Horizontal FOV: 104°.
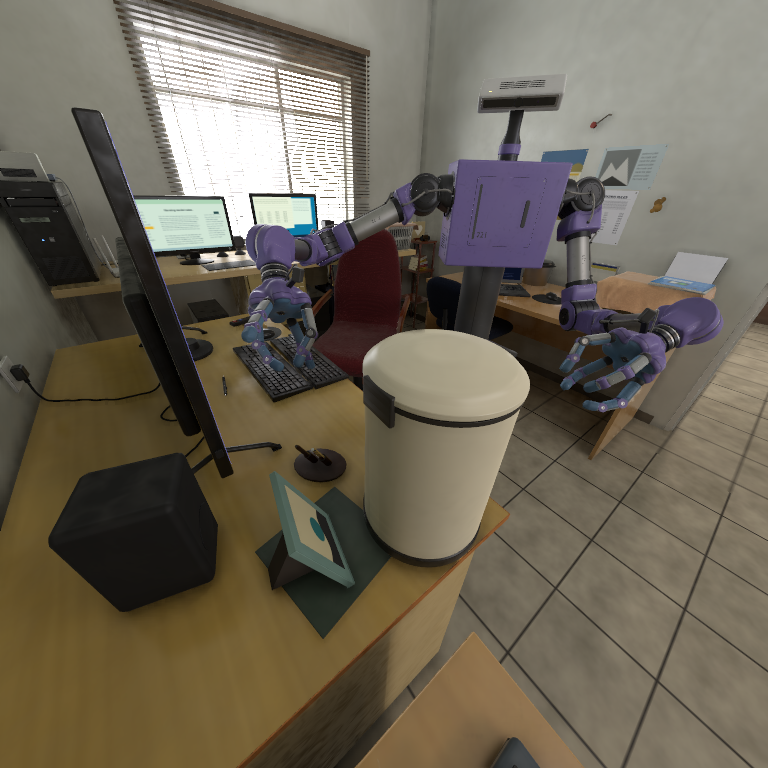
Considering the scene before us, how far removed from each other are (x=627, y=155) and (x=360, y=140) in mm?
1879

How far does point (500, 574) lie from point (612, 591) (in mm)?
438

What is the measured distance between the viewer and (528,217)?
965mm

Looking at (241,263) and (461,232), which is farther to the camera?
(241,263)

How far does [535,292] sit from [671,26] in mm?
1346

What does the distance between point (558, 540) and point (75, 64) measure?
3.335 metres

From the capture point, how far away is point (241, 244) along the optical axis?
7.052 ft

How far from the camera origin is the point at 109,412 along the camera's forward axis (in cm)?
90.0

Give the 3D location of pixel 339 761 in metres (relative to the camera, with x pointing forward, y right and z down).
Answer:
(0.832, -0.124, 1.049)

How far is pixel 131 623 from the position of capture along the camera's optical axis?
47.3 centimetres

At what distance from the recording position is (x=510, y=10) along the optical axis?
1.988 metres

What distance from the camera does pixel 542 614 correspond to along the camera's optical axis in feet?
3.722

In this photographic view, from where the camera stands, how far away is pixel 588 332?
0.939 meters

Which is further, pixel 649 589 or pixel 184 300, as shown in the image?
pixel 184 300

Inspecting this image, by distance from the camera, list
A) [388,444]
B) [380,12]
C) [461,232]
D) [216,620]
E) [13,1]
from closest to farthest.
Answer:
[388,444]
[216,620]
[461,232]
[13,1]
[380,12]

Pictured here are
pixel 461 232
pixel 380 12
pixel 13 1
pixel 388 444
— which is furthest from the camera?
pixel 380 12

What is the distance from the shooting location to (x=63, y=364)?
3.692ft

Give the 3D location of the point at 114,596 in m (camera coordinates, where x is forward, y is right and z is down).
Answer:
(0.450, -0.405, 0.319)

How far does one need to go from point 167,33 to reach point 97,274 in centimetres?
147.4

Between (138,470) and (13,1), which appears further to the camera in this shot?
(13,1)

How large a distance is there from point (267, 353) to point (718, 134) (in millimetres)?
2393

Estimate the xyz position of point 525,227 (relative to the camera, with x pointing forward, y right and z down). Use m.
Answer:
(0.981, 0.463, -0.513)

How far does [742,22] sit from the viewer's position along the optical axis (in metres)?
1.340
